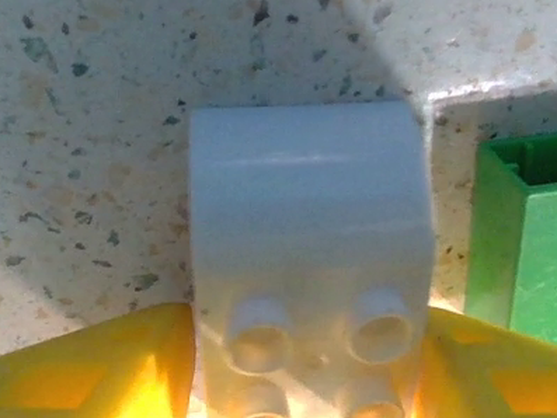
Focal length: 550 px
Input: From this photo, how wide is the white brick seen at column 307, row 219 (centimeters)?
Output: 3.1 centimeters.
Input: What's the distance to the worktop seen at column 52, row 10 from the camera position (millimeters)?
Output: 71 millimeters.
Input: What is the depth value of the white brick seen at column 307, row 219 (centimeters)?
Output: 6.9 centimeters.
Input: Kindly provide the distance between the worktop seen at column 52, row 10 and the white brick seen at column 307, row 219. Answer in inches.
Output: 1.7 inches.
